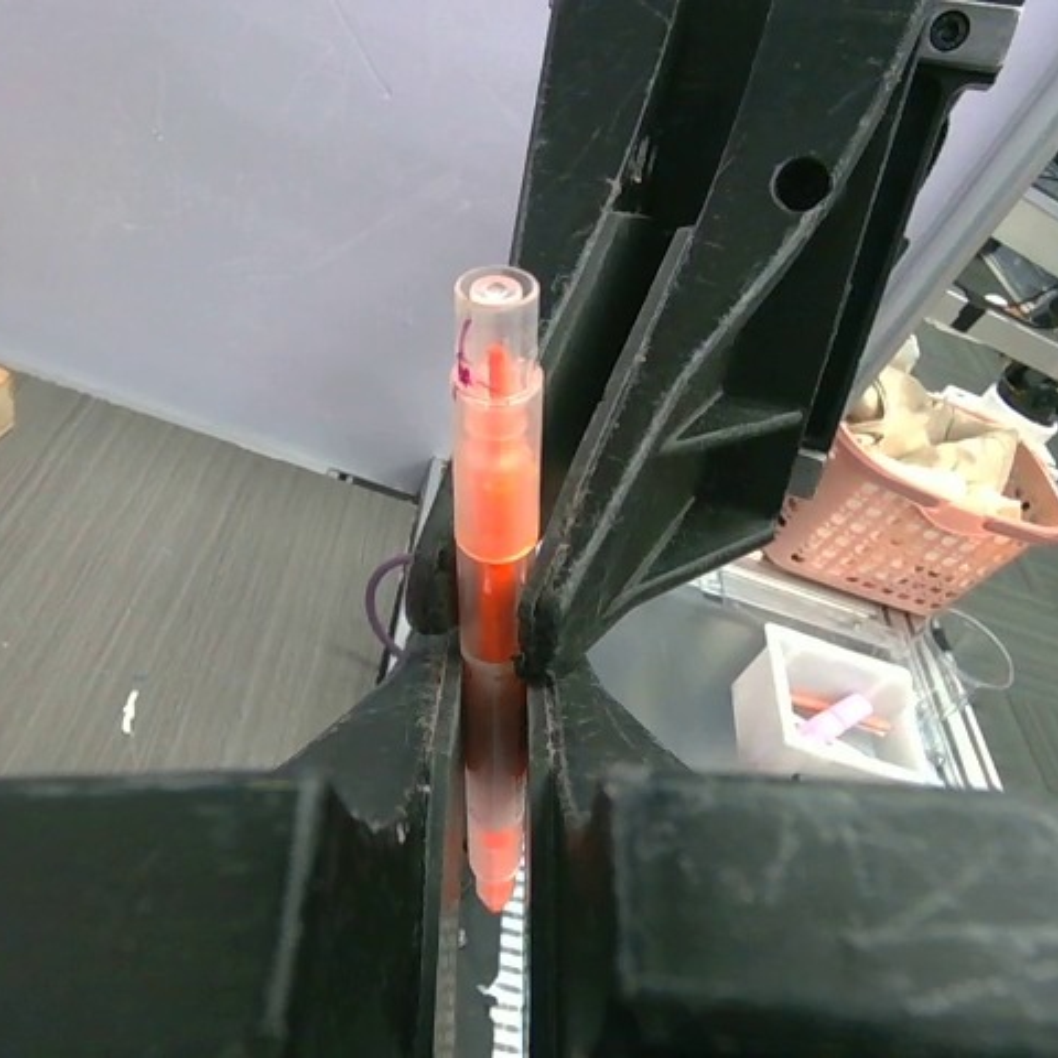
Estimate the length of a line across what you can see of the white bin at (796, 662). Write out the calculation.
Actual size ≈ 16.7 cm
Edges: (732, 696), (916, 710)
Size in the image = √((916 − 732)² + (710 − 696)²) = 185 px
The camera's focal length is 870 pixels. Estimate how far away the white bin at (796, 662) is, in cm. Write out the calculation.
Distance from the camera = focal length × actual size / size in the image = 870 × 16.7 / 185 = 78.5 cm
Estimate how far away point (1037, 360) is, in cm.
81.1
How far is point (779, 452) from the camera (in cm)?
15.6
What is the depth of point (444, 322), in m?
0.745
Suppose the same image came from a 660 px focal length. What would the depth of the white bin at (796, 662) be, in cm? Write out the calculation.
Distance from the camera = focal length × actual size / size in the image = 660 × 16.7 / 185 = 59.6 cm
